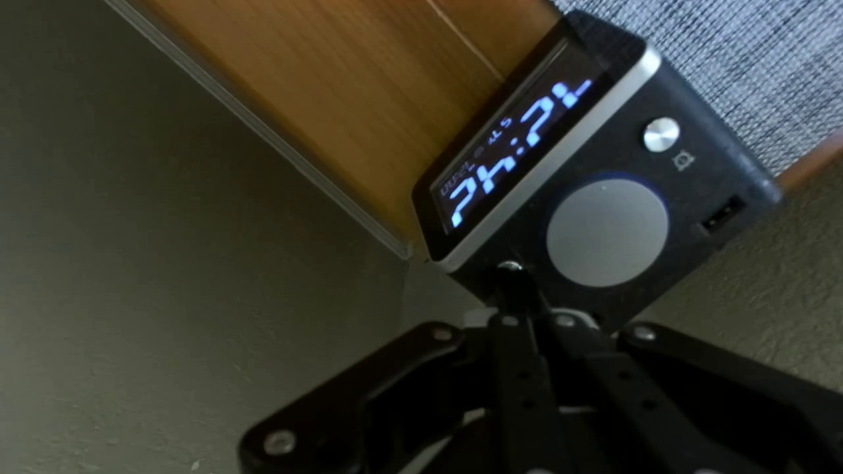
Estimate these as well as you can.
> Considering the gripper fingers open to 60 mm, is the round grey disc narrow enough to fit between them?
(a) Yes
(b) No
(a)
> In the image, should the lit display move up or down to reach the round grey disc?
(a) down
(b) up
(a)
